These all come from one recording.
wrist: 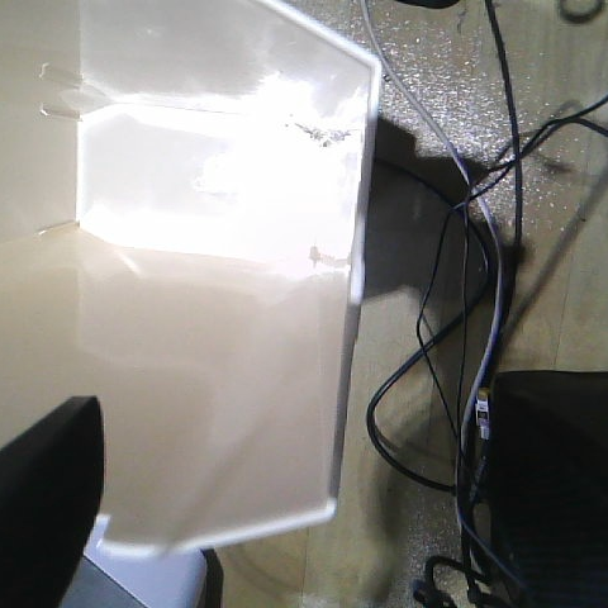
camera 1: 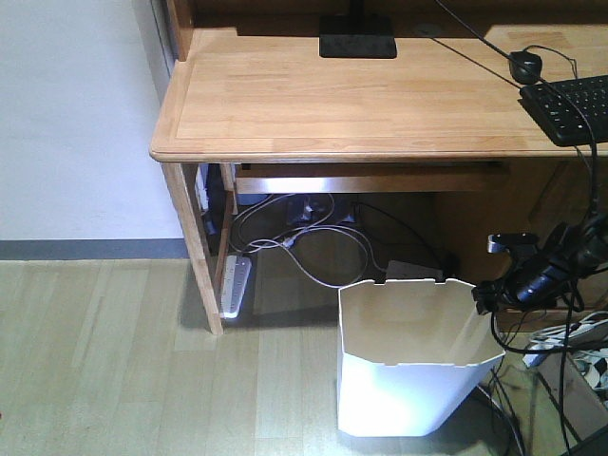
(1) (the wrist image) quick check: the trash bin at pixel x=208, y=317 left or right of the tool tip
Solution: left
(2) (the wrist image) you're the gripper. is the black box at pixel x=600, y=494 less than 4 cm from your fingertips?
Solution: no
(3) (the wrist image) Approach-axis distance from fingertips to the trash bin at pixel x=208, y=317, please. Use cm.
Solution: about 33.6 cm
